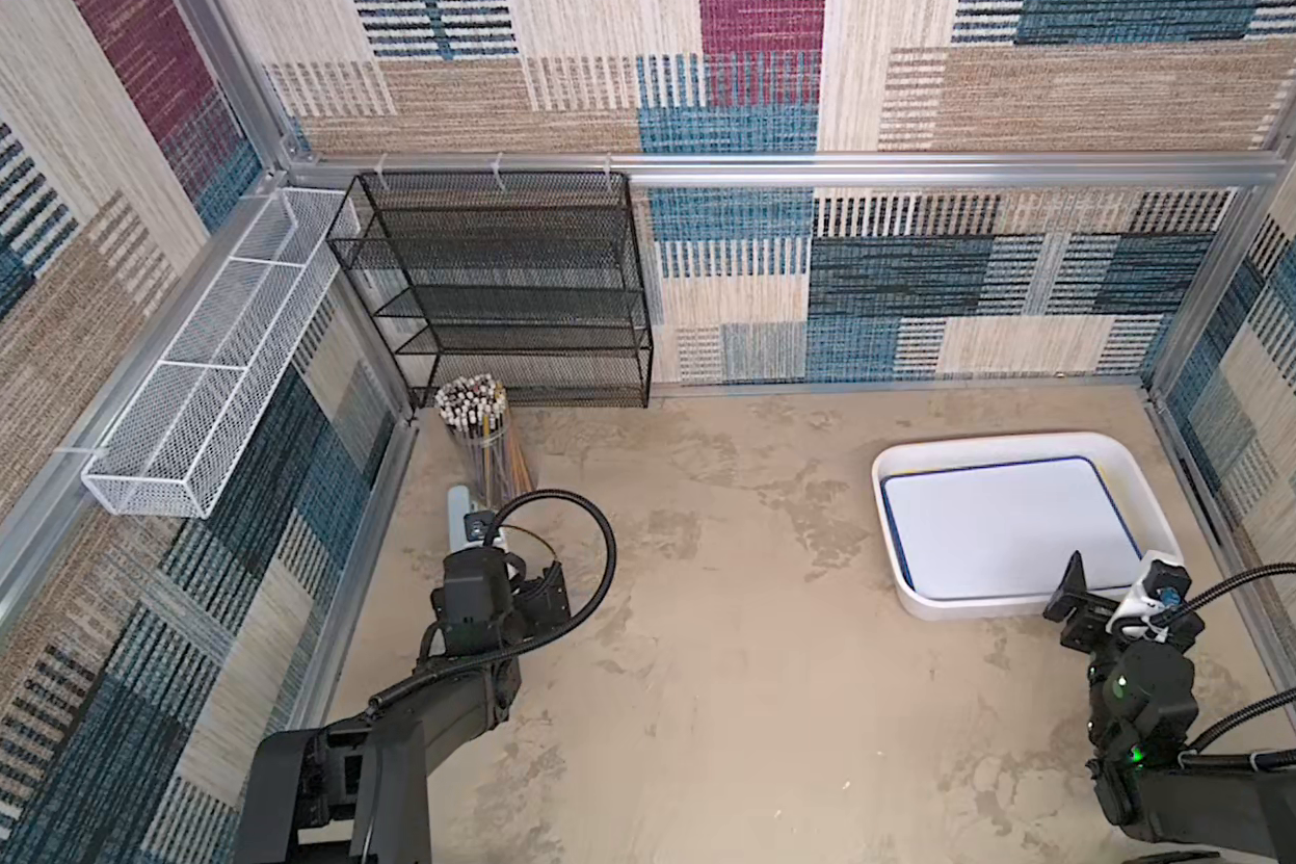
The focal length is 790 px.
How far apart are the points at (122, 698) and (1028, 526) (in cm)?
99.1
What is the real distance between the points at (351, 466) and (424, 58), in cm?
56.2
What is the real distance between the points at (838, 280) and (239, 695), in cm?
89.9
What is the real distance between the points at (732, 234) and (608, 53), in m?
0.28
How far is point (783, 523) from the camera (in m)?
1.08
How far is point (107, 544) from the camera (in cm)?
70.1
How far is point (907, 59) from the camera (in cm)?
88.0
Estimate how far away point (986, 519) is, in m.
1.04
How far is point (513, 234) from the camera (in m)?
1.05
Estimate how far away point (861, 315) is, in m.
1.18
